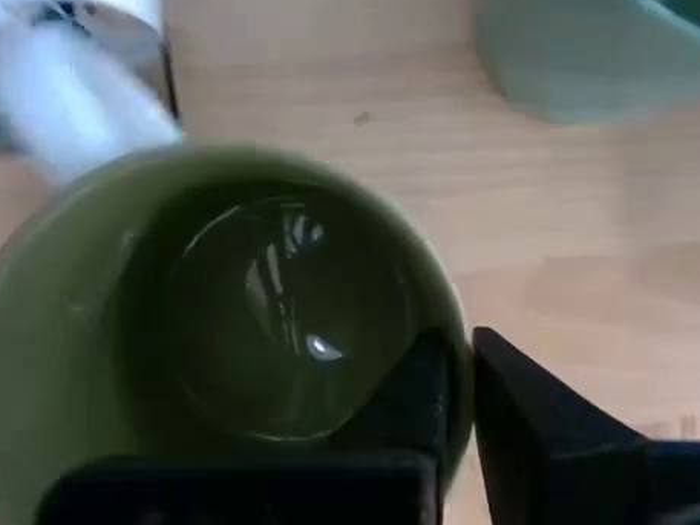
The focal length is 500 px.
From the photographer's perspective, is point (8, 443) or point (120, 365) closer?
point (8, 443)

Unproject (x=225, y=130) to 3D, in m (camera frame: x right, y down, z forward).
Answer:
(-0.043, -0.046, 0.181)

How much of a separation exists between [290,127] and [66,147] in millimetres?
83

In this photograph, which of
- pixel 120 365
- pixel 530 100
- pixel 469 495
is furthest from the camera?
pixel 469 495

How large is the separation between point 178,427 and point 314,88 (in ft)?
0.387

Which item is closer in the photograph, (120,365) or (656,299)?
(120,365)

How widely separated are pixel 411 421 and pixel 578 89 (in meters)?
0.107

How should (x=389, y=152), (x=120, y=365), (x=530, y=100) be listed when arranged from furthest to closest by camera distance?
(x=389, y=152) > (x=530, y=100) > (x=120, y=365)

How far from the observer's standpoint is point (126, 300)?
0.433 ft

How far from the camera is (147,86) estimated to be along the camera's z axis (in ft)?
0.599

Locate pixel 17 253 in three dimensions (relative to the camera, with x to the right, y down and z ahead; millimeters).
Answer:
(-59, -2, 97)

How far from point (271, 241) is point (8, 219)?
15.0cm

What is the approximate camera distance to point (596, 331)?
18.2cm

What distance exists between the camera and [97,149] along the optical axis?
0.366ft

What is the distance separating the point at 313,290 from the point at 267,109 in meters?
0.073

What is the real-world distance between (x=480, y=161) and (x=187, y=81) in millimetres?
106

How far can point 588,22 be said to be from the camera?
0.096 meters

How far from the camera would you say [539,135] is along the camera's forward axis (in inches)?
7.00

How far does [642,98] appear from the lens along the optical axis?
0.116 meters

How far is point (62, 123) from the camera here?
0.368 ft

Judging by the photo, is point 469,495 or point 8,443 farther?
point 469,495

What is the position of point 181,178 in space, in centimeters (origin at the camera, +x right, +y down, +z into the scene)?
(-3.5, -1.8, 10.9)

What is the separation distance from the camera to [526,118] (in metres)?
0.177
